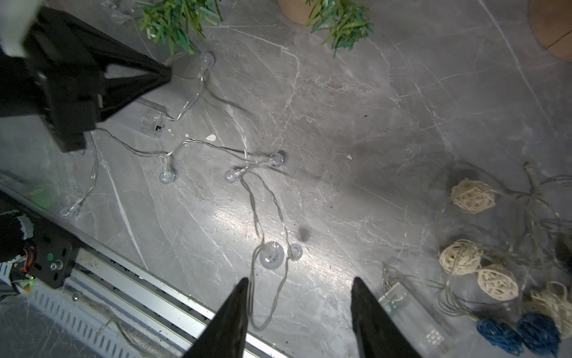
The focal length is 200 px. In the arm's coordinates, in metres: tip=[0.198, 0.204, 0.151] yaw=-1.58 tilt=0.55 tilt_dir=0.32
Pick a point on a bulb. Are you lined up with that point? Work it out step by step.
Bulb: pixel (277, 159)
Spot straight below the gripper: (319, 227)
Offset right in the picture ≈ -0.052 m
Offset up in the picture ≈ 0.075 m
Picture right, in the arm's axes = (cos(yaw), sin(yaw)) = (cos(-1.58), sin(-1.58)) = (-0.009, -1.000)
Picture up, in the arm's axes = (-sin(yaw), cos(yaw)) = (1.000, -0.009)
Move = offset right · picture right + offset up · picture up = -0.052 · (-0.009, -1.000) + 0.075 · (1.000, -0.009) = (0.075, 0.051) m
Target = tip + move = (0.198, 0.204) + (0.075, 0.051) = (0.273, 0.255) m
Distance to move = √(0.075² + 0.051²) = 0.091 m
Lined up (within 0.02 m)? 0.091 ≥ 0.02, so no
